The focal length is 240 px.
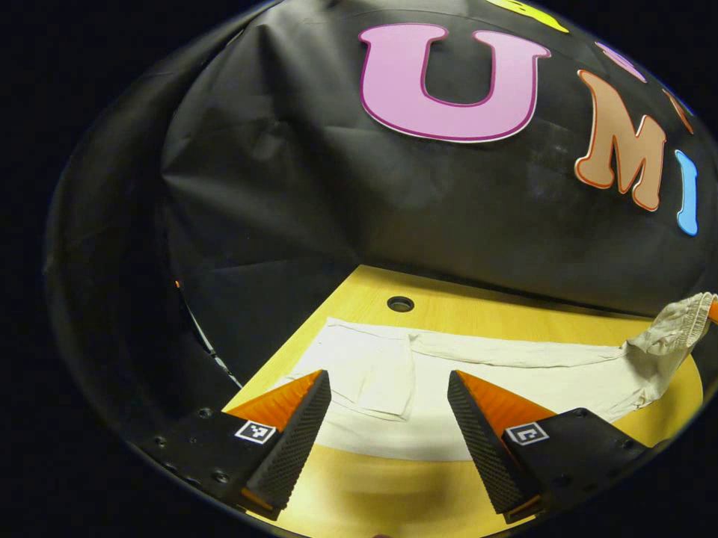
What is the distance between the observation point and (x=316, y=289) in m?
0.563

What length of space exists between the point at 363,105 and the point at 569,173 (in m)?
0.362

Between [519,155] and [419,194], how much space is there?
0.608 ft

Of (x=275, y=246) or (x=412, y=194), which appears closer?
(x=412, y=194)

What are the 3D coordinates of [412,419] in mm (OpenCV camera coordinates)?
(54, 197, 220)

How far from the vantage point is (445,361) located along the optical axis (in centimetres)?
30.2

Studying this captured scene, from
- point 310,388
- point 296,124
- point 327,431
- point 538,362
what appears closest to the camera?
point 310,388

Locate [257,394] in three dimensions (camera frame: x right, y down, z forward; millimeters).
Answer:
(-139, 182, 251)

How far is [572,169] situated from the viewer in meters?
0.238

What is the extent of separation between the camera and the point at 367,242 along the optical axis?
19.66 inches

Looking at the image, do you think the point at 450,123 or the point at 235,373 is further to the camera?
the point at 235,373

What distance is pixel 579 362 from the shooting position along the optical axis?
0.247 m

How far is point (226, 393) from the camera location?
617 mm

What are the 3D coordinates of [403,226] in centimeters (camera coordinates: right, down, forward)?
(8.0, -8.9, 42.8)

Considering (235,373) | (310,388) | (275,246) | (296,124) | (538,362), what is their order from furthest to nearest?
1. (235,373)
2. (275,246)
3. (296,124)
4. (538,362)
5. (310,388)

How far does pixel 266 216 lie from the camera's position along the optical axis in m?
0.462

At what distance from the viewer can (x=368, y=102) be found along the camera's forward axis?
0.299 m

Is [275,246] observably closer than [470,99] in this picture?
No

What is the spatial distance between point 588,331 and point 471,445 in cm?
49.5

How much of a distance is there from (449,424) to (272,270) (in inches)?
18.64

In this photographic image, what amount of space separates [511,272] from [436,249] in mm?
161

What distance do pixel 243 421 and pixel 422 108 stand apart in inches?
16.92

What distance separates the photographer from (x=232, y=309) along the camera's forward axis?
0.545 meters
